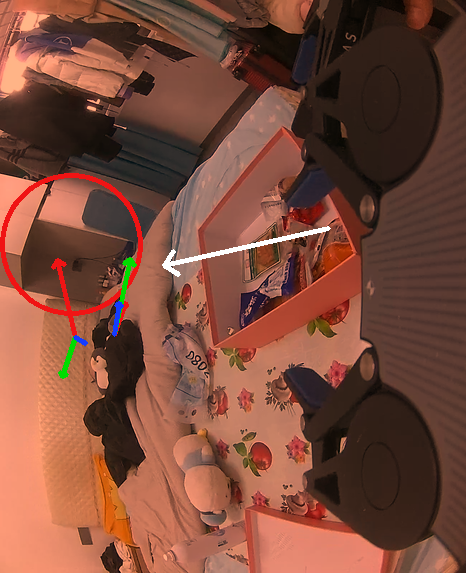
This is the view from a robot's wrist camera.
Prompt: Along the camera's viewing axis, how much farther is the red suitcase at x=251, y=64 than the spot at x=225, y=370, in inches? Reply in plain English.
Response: With the spot at x=225, y=370 set to zero depth, the red suitcase at x=251, y=64 sits at 22.6 in.

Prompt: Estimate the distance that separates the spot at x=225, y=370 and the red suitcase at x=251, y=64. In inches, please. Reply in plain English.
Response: Taking depth into account, the spot at x=225, y=370 and the red suitcase at x=251, y=64 are 67.5 in apart.

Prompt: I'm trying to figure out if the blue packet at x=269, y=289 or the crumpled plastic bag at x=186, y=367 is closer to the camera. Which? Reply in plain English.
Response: Between the blue packet at x=269, y=289 and the crumpled plastic bag at x=186, y=367, the one closer to the camera is the blue packet.

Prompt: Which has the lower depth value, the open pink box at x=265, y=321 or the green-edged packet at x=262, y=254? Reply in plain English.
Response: Comparing the open pink box at x=265, y=321 and the green-edged packet at x=262, y=254, the smaller distance from the camera belongs to the open pink box.

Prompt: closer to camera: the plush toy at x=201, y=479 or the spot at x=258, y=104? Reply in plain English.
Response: In the comparison between the plush toy at x=201, y=479 and the spot at x=258, y=104, the closer to the camera is the plush toy at x=201, y=479.

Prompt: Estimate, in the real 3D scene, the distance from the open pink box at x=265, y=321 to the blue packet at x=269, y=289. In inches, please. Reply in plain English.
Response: The distance separating the open pink box at x=265, y=321 and the blue packet at x=269, y=289 is roughly 3.7 in.

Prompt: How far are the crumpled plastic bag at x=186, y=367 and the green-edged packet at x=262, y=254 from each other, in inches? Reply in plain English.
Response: The distance from the crumpled plastic bag at x=186, y=367 to the green-edged packet at x=262, y=254 is 14.3 in.

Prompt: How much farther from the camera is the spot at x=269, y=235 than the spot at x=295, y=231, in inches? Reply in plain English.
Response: The front-to-back separation from the spot at x=295, y=231 back to the spot at x=269, y=235 is 3.8 in.

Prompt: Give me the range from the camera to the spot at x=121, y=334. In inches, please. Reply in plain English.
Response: As far as I can tell, the spot at x=121, y=334 is 41.3 in from the camera.

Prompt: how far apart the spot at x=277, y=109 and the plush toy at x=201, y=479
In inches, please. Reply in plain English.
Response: The estimated distance from the plush toy at x=201, y=479 to the spot at x=277, y=109 is 40.0 in.

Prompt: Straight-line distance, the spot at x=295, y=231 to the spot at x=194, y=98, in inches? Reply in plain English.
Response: A straight line from the spot at x=295, y=231 to the spot at x=194, y=98 would be 83.9 in long.

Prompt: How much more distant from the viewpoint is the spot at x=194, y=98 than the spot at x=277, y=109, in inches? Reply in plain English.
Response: Compared with the spot at x=277, y=109, the spot at x=194, y=98 is farther from the lens by 48.9 in.

